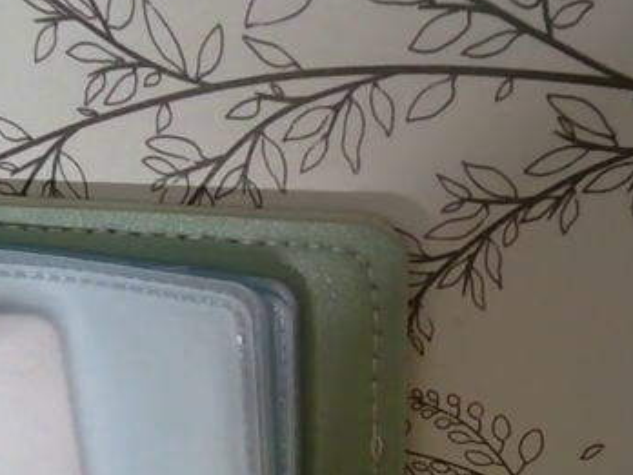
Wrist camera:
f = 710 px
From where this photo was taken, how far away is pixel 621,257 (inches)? Roughly 2.8 inches
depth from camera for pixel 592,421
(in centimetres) Roughly 7.8 centimetres
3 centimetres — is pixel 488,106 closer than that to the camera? No
